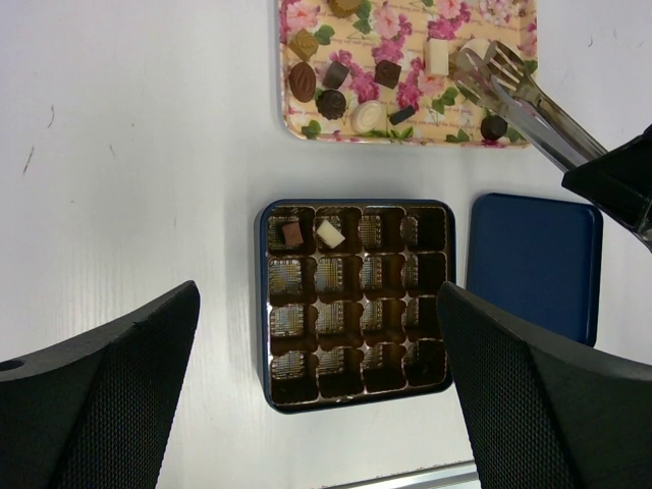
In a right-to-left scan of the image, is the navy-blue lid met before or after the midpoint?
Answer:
before
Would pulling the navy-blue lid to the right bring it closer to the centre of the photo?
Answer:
no
